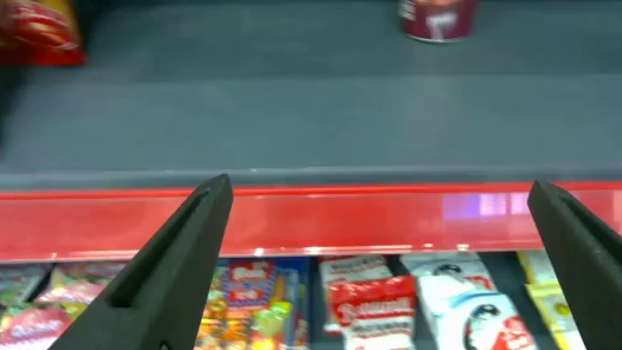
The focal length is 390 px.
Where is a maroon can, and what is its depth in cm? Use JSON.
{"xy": [441, 12], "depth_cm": 30.8}
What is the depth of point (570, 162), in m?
0.21
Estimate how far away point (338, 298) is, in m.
0.54
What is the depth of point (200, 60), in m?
0.30
